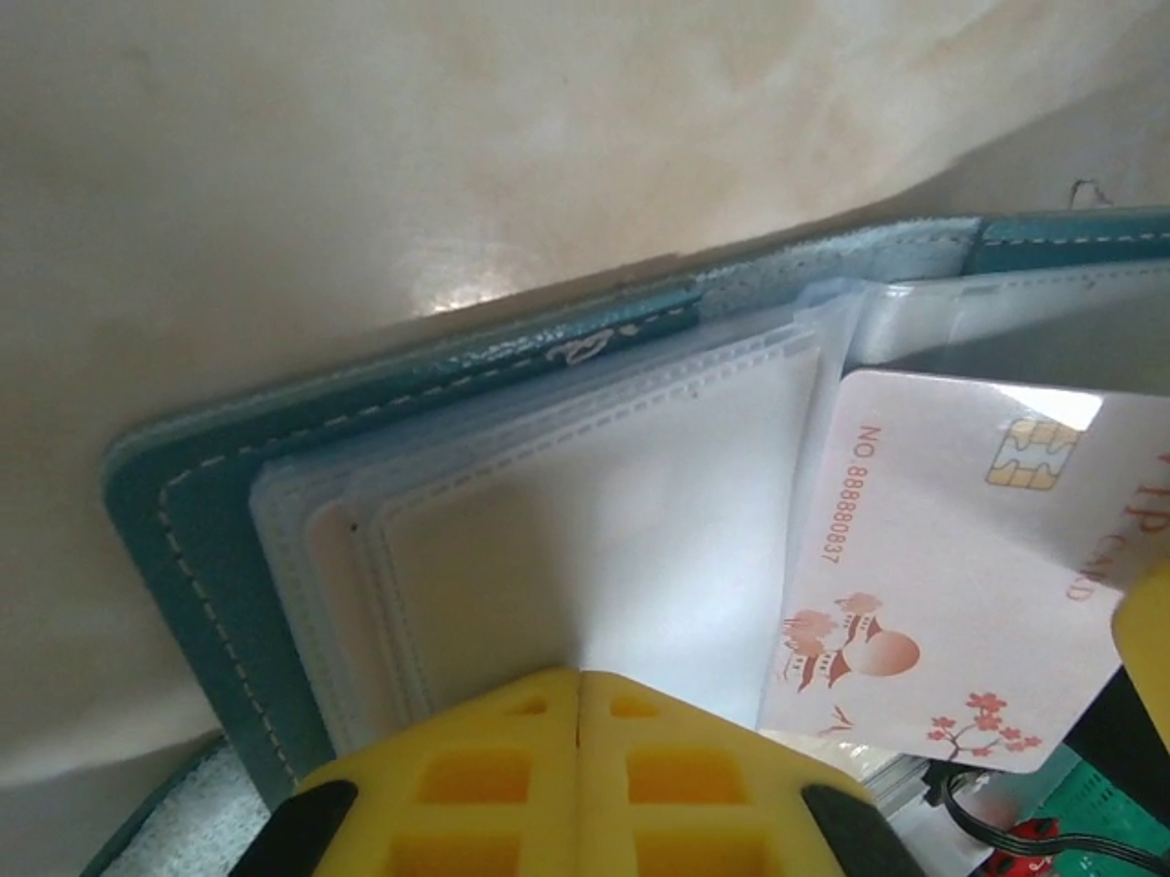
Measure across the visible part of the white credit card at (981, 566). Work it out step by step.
Actual span ≈ 4.9 cm
Edge pixels: (806, 537), (1121, 590)
Span in the image = √((1121 − 806)² + (590 − 537)²) = 319 px
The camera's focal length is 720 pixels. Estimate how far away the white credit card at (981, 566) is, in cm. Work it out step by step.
Depth = focal length × actual span ÷ span in the image = 720 × 4.9 ÷ 319 = 11.1 cm
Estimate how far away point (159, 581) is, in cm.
6.3
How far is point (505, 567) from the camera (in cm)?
7.9
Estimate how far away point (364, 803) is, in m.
0.062
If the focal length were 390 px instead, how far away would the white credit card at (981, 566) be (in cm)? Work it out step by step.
Depth = focal length × actual span ÷ span in the image = 390 × 4.9 ÷ 319 = 6.0 cm
